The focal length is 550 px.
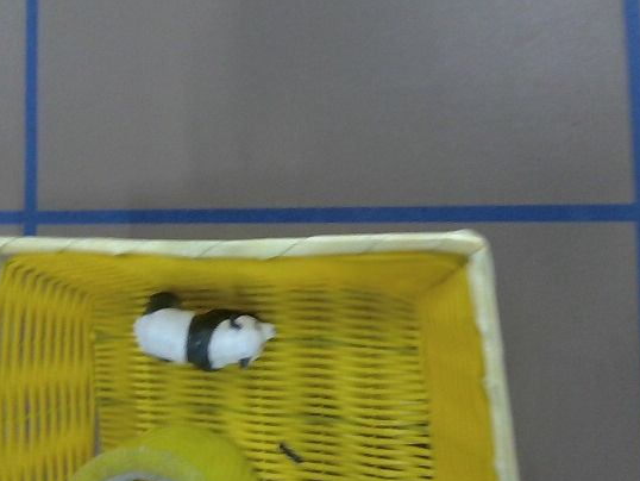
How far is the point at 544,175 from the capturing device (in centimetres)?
31.5

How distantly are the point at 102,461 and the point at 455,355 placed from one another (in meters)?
0.201

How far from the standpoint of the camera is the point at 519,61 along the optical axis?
32.3 cm

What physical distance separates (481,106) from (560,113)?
4.5 cm

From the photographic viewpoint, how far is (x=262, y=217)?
0.351 meters

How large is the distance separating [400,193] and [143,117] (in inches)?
7.18

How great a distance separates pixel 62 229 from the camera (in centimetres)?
38.3

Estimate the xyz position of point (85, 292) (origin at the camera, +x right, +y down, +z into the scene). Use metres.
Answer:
(-0.154, 0.034, 0.361)

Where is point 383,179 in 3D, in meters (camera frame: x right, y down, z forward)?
(0.039, -0.038, 0.336)

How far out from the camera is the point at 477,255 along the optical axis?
248mm

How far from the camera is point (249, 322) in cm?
31.5

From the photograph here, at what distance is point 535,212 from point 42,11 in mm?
367

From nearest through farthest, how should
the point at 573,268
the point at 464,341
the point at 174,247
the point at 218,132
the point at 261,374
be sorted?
1. the point at 464,341
2. the point at 174,247
3. the point at 573,268
4. the point at 261,374
5. the point at 218,132

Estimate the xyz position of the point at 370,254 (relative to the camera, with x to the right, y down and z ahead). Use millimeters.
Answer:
(24, 7, 263)

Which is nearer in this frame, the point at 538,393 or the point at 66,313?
the point at 538,393

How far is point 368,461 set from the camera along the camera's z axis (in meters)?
0.318

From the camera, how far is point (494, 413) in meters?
0.242

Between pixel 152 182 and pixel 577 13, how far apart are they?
0.282 metres

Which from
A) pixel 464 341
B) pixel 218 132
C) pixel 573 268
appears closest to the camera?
pixel 464 341

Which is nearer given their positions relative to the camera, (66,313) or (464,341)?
(464,341)

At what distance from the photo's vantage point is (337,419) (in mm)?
325

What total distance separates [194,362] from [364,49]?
0.215 metres
